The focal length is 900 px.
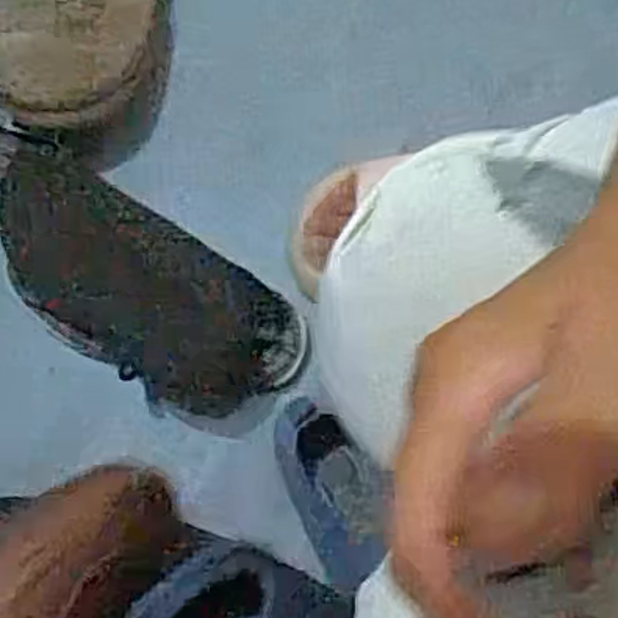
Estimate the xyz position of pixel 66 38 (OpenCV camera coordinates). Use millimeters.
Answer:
(-176, -196, 635)

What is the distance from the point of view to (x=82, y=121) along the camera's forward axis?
64.7 cm

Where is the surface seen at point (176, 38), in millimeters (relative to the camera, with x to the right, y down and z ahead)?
(-104, -212, 687)

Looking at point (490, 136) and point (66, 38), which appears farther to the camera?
point (66, 38)

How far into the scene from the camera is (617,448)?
0.20 metres

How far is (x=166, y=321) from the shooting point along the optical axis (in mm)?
638

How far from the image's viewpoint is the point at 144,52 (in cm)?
64.4

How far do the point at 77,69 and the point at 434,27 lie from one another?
0.28 metres

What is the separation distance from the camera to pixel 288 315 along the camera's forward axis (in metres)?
0.64

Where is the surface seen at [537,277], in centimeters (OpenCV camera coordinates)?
(5.6, -0.8, 22.3)

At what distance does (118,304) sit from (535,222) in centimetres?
41.8

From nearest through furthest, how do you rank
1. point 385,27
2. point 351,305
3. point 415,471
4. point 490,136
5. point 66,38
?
1. point 415,471
2. point 351,305
3. point 490,136
4. point 66,38
5. point 385,27

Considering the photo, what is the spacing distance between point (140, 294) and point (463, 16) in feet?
1.10

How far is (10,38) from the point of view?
0.63 meters

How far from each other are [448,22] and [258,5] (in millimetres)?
151

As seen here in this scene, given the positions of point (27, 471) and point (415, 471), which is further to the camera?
point (27, 471)

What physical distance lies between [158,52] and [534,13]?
295mm

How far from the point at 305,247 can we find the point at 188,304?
9.6 cm

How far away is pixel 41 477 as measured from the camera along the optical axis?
2.152 feet

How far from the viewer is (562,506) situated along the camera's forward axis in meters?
0.20

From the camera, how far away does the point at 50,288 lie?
64.7 centimetres

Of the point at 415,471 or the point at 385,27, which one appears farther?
the point at 385,27

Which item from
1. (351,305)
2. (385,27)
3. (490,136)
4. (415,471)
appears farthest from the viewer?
(385,27)
